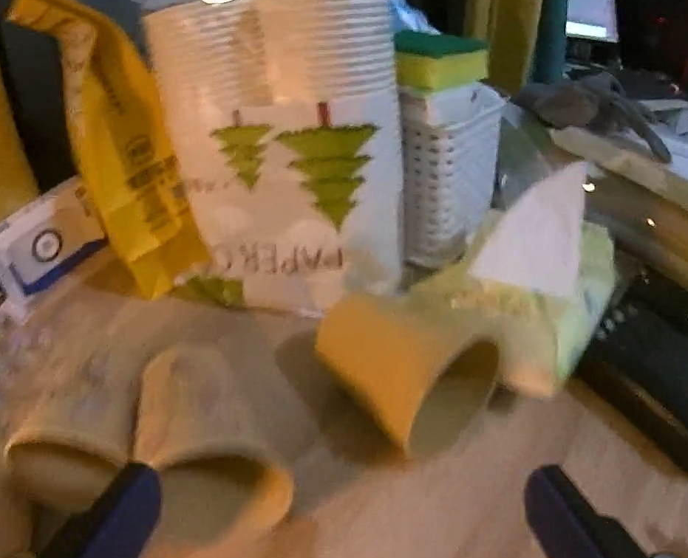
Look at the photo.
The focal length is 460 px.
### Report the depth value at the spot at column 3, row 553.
~13.2 centimeters.

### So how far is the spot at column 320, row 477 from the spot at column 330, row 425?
~3.3 centimeters.

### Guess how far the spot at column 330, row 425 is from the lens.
~23.8 centimeters.

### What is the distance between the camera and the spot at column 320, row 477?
~21.2 centimeters.

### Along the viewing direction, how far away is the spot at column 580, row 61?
~127.7 centimeters.

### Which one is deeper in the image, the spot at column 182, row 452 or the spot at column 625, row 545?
The spot at column 182, row 452.

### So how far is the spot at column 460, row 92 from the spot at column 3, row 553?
~34.8 centimeters.

